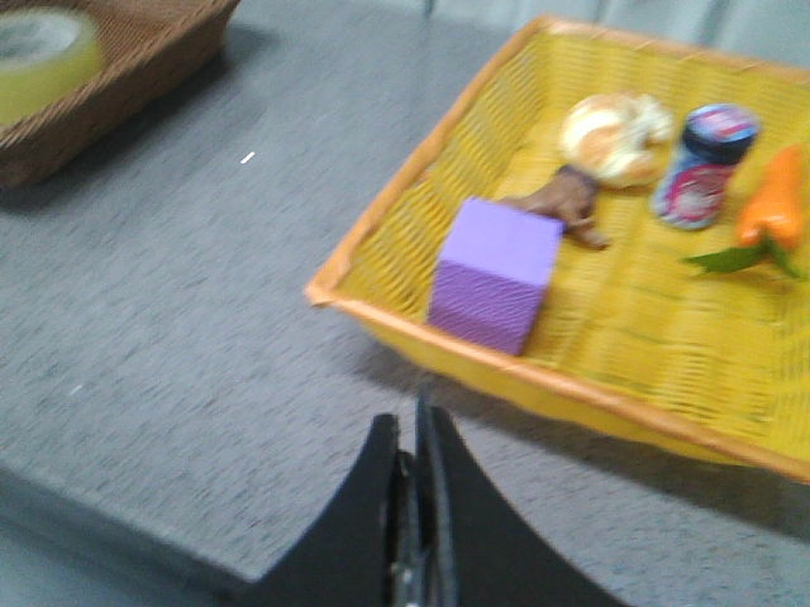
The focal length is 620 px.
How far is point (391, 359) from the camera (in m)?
0.384
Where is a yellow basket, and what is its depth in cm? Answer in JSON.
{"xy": [673, 359], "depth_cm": 38.2}
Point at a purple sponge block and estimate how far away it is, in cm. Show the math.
Pixel: (499, 252)
Edge pixels: (440, 258), (546, 290)
Span in the image = √((546 - 440)² + (290 - 258)²) = 111 px
Physical span ≈ 5.9 cm
Distance = focal length × physical span / span in the image = 620 × 5.9 / 111 = 33.0 cm
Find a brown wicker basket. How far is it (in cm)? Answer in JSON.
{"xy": [156, 41], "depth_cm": 52.3}
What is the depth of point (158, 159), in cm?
52.4
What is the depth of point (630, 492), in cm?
32.8
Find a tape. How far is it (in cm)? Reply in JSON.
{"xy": [48, 44], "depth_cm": 52.6}
